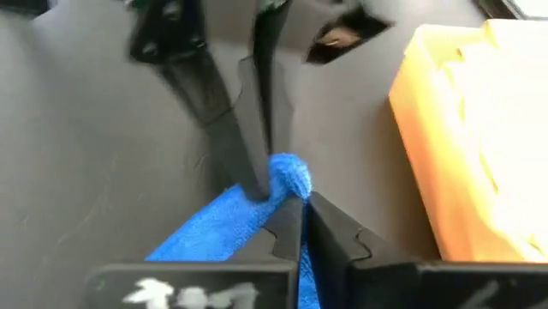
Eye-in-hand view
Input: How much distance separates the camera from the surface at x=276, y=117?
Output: ~0.108 m
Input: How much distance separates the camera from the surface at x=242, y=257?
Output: ~0.058 m
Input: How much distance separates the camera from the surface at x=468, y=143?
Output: ~0.178 m
